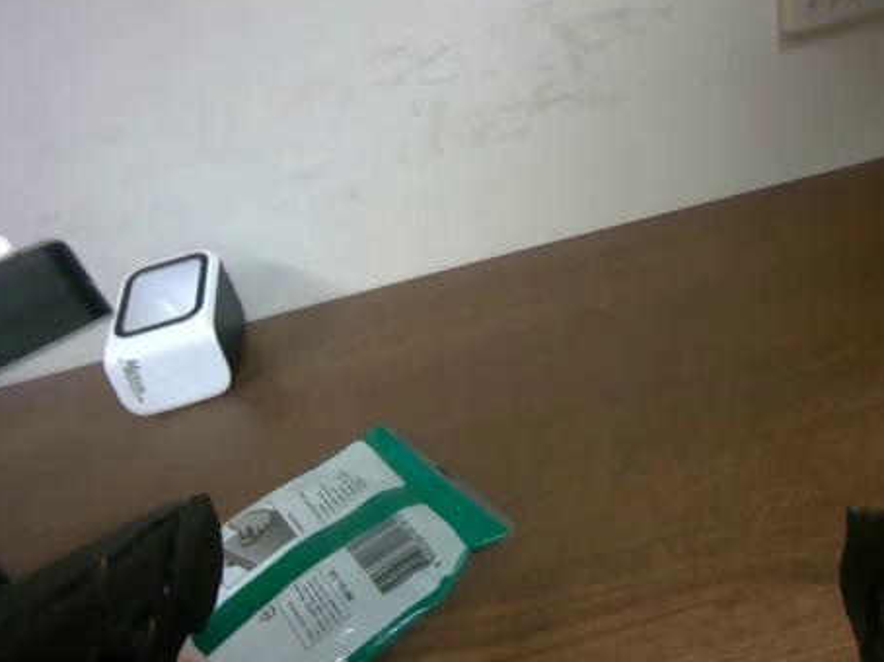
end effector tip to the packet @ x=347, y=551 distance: 24.7 centimetres
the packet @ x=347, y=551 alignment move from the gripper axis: left 8.4 centimetres and down 16.7 centimetres
